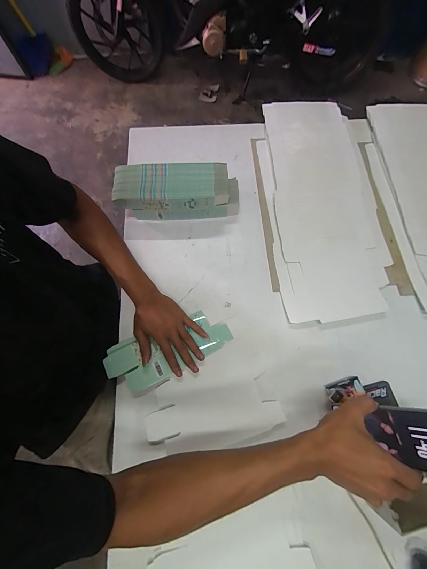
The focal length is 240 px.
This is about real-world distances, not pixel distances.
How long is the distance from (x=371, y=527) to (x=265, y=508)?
177 mm

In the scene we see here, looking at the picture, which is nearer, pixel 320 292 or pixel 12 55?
pixel 320 292

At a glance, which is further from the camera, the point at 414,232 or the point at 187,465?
the point at 414,232

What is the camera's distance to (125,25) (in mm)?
1576

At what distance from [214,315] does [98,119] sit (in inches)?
74.89

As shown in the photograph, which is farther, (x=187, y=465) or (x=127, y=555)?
(x=127, y=555)

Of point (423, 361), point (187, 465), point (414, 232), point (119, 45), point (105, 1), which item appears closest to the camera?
point (187, 465)

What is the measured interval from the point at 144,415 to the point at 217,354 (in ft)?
0.576

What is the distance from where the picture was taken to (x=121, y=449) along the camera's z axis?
1.411ft

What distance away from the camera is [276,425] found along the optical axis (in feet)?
1.421

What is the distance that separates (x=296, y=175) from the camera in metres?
0.619

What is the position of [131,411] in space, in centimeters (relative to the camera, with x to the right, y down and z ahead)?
(-15.4, 23.7, 45.0)

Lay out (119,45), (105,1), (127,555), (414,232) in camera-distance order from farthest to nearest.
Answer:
(119,45) > (105,1) > (414,232) > (127,555)

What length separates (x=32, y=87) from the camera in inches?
69.17

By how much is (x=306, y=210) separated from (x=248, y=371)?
1.334 feet

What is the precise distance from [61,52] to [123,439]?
2.698 meters

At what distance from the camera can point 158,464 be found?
32.1 centimetres

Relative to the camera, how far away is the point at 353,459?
11.59 inches

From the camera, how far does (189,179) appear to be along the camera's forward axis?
0.521m

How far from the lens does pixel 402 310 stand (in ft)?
1.714

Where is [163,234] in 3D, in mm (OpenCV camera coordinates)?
(-121, -120, 577)

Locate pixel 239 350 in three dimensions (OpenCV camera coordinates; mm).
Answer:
(53, 134, 487)

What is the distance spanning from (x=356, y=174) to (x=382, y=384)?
500mm
